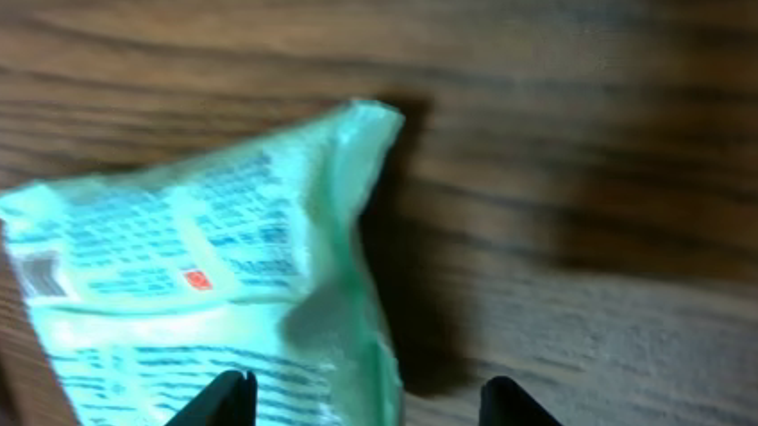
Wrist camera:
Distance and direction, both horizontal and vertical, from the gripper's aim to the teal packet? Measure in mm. left by 38 mm and up by 7 mm
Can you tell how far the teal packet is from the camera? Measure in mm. 120 mm
